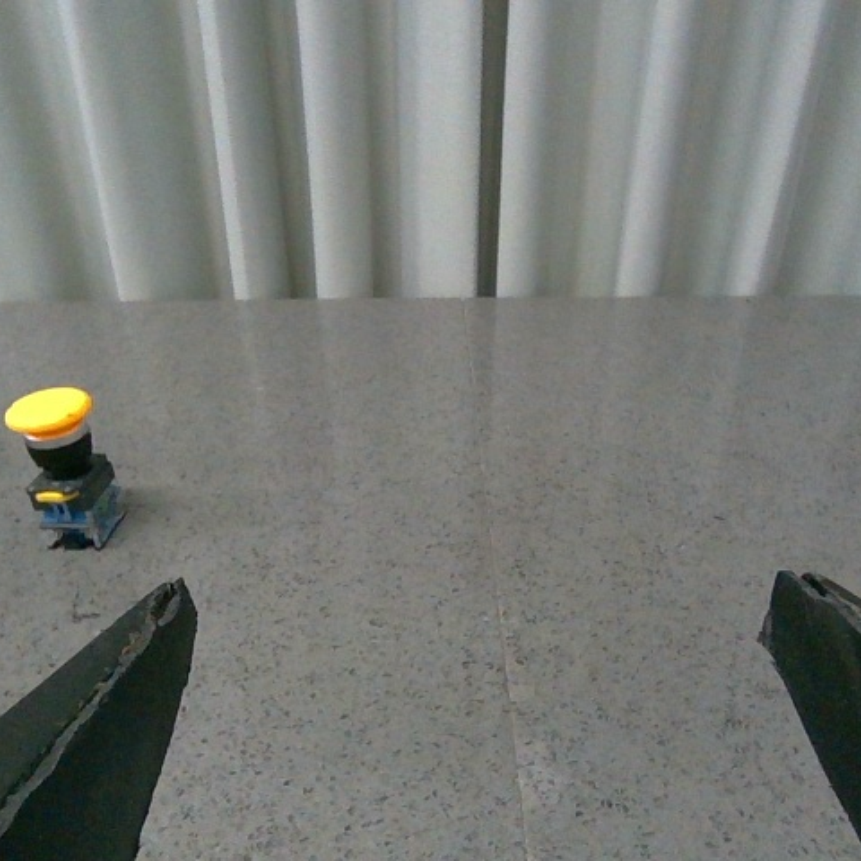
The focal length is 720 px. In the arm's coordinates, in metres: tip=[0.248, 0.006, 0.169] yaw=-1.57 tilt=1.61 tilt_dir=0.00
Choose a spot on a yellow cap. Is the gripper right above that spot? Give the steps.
Yellow cap: pixel (45, 413)
Going straight down, the gripper lands: below the picture
Error right in the picture ≈ -0.179 m
Error up in the picture ≈ 0.224 m
Picture right, in the arm's axes = (cos(yaw), sin(yaw)) = (cos(-1.57), sin(-1.57)) = (0.001, -1.000)
Picture up, in the arm's axes = (-sin(yaw), cos(yaw)) = (1.000, 0.001)
Move = error right × picture right + error up × picture up = -0.179 × (0.001, -1.000) + 0.224 × (1.000, 0.001) = (0.224, 0.179) m
Target = tip + move = (0.248, 0.006) + (0.224, 0.179) = (0.472, 0.185) m
Distance to move = √(0.224² + 0.179²) = 0.287 m
Lined up (within 0.02 m)? 0.287 ≥ 0.02, so no
